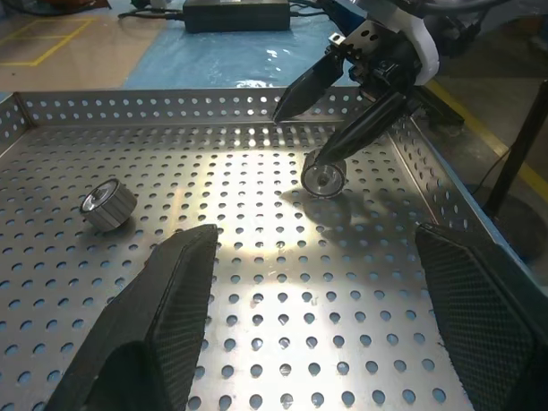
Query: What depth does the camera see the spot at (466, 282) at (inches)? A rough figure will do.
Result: 3 inches.
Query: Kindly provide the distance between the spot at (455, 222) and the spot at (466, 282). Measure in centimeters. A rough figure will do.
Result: 19 centimeters.
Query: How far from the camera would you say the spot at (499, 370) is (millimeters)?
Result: 66 millimeters.
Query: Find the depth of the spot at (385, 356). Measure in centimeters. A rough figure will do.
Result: 18 centimeters.
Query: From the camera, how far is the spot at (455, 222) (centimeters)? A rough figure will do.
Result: 24 centimeters.
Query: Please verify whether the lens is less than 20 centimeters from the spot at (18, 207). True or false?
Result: False.
